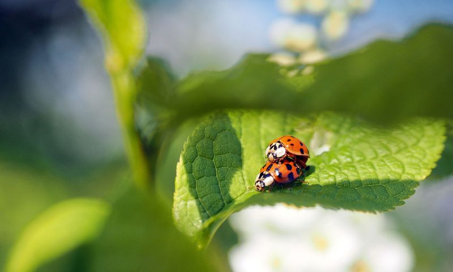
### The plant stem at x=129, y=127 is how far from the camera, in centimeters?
8 centimetres

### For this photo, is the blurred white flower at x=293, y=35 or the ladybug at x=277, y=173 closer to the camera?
The ladybug

